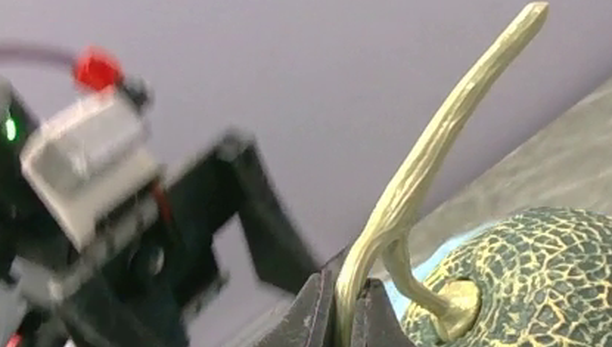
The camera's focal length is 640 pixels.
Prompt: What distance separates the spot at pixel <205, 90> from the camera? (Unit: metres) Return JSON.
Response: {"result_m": 0.716}

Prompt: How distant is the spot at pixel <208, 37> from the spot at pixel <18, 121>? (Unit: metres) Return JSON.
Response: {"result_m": 0.368}

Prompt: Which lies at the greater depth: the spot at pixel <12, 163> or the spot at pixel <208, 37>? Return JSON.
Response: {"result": "spot at pixel <208, 37>"}

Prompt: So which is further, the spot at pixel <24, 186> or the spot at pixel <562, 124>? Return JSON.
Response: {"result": "spot at pixel <562, 124>"}

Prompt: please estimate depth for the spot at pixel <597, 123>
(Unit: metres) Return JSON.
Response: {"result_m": 0.681}

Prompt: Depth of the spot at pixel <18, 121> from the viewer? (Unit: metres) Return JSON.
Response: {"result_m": 0.342}

